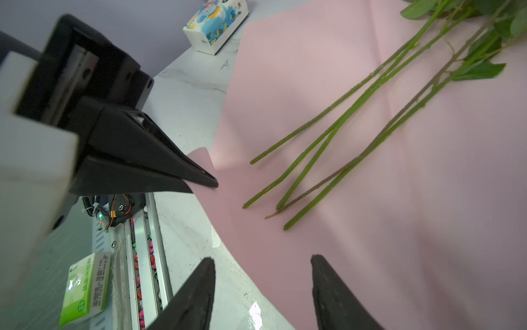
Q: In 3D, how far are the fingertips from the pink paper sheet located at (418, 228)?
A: approx 17.2 cm
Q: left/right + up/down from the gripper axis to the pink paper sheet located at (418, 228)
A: right: 15.2 cm, down: 4.6 cm
